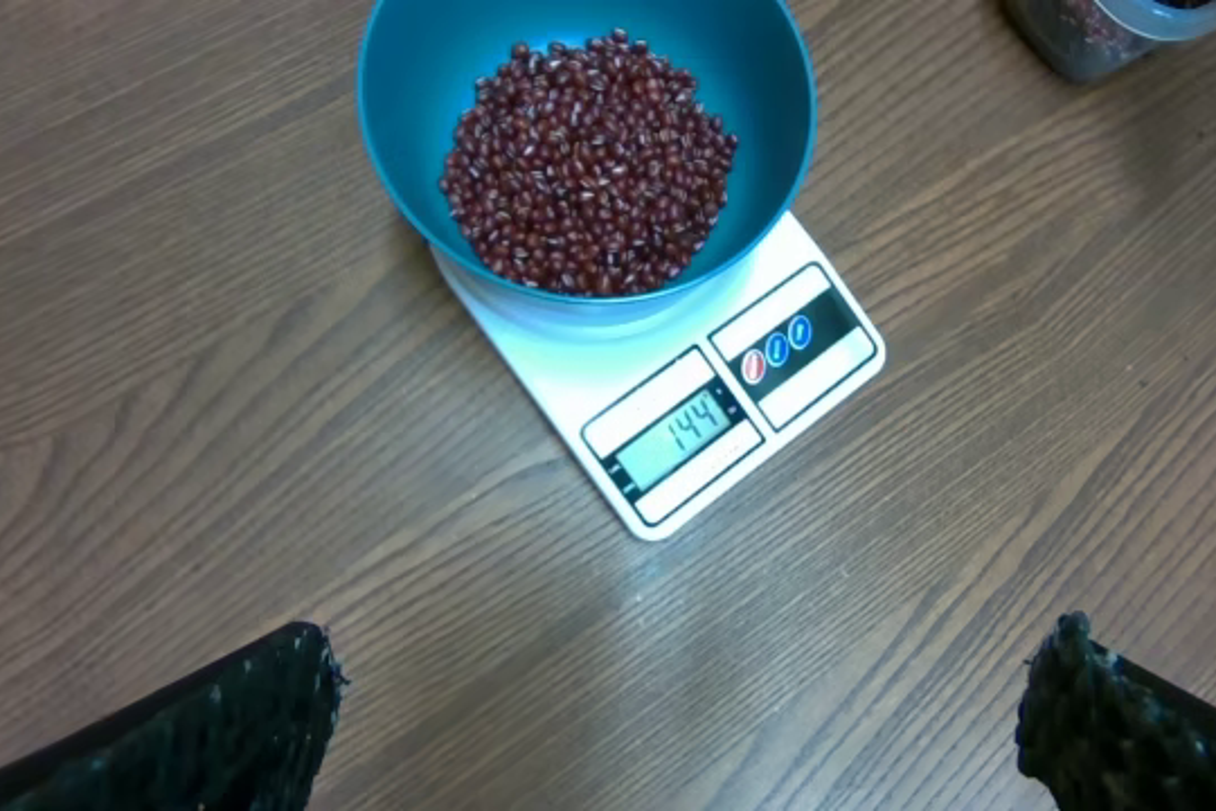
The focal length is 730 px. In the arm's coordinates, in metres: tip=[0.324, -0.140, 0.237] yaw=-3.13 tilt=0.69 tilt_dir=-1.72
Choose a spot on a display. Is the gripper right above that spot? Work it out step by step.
Display: at (699, 420)
Where the gripper would land: (619, 600)
Offset right in the image ≈ 0.033 m
Offset up in the image ≈ 0.081 m
Image right, in the arm's axes = (cos(yaw), sin(yaw)) = (cos(-3.13), sin(-3.13)) = (-1.000, -0.012)
Image up, in the arm's axes = (-sin(yaw), cos(yaw)) = (0.012, -1.000)
Move = offset right * image right + offset up * image up = 0.033 * (-1.000, -0.012) + 0.081 * (0.012, -1.000) = (-0.032, -0.081) m
New position = tip + move = (0.324, -0.140) + (-0.032, -0.081) = (0.292, -0.221) m
Length of the move = sqrt((-0.032)^2 + (-0.081)^2) = 0.087 m
Lined up (within 0.02 m)? 0.087 >= 0.02, so no
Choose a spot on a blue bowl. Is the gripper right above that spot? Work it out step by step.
Blue bowl: at (437, 43)
Where the gripper would land: (619, 600)
Offset right in the image ≈ -0.083 m
Offset up in the image ≈ 0.218 m
Image right, in the arm's axes = (cos(yaw), sin(yaw)) = (cos(-3.13), sin(-3.13)) = (-1.000, -0.012)
Image up, in the arm's axes = (-sin(yaw), cos(yaw)) = (0.012, -1.000)
Move = offset right * image right + offset up * image up = -0.083 * (-1.000, -0.012) + 0.218 * (0.012, -1.000) = (0.086, -0.217) m
New position = tip + move = (0.324, -0.140) + (0.086, -0.217) = (0.410, -0.357) m
Length of the move = sqrt(0.086^2 + (-0.217)^2) = 0.233 m
Lined up (within 0.02 m)? 0.233 >= 0.02, so no
